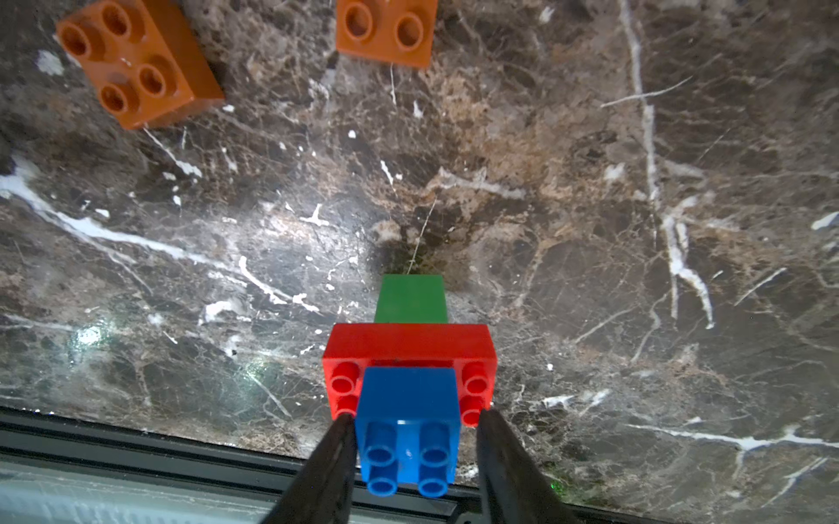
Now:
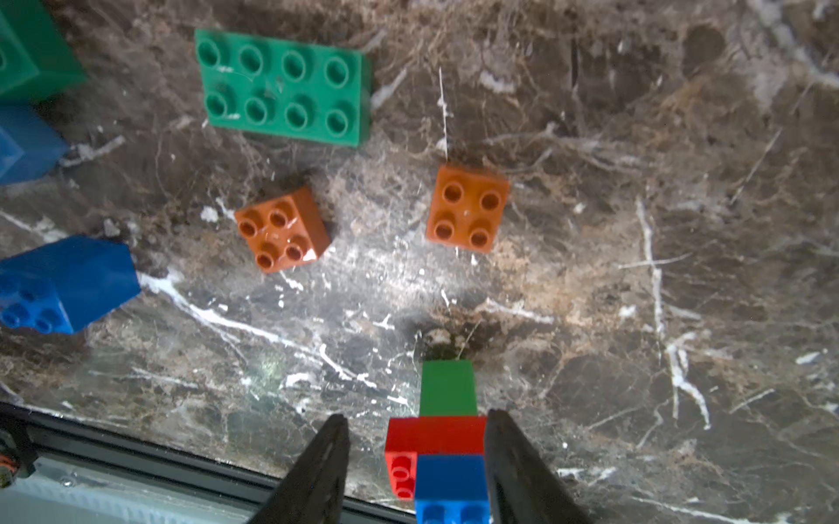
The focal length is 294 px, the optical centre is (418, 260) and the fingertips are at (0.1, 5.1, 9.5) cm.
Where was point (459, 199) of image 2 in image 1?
out of view
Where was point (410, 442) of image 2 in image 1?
[359, 349]
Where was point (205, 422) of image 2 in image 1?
[117, 381]
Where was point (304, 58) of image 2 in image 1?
out of view
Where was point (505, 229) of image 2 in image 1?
[453, 56]
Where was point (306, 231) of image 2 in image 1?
[170, 52]
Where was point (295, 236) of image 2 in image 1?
[152, 56]
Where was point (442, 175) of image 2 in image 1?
out of view
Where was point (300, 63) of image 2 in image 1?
out of view
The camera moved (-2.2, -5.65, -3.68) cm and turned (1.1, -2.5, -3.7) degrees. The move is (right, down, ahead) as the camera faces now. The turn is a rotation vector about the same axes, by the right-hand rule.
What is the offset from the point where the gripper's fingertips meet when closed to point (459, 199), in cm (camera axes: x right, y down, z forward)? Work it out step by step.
In image 1: out of view, so can't triangulate
Estimated depth ~ 12.5 cm
Right of the camera ~ 1.7 cm
Down from the camera ~ -2.4 cm
Offset = (right, down, depth) - fingertips = (1.7, -2.4, 12.5) - (0.1, 5.1, 9.5) = (1.6, -7.5, 3.0) cm
Between the fingers? no
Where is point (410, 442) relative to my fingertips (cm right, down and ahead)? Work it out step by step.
In image 1: (359, 349)
Lens distortion: small
Corrected for the turn = (359, 349) rotated by (-1.1, 2.5, 3.7) degrees = (366, 351)
Shift in y = 351 - 442 = -91 px
Pixels from centre = 351 - 260 = 91 px
Depth = (focal length * move down - pixels from centre * move ahead) / shift = (294 * (-5.65) - 91 * (-3.68)) / (-91) = (-1661.1 - (-334.88)) / (-91) = -1326.22 / (-91) = 14.6 cm
Right of the camera ~ -0.4 cm
Down from the camera ~ 8.5 cm
Offset = (right, down, depth) - fingertips = (-0.4, 8.5, 14.6) - (0.1, 5.1, 9.5) = (-0.5, 3.4, 5.1) cm
Between the fingers? no
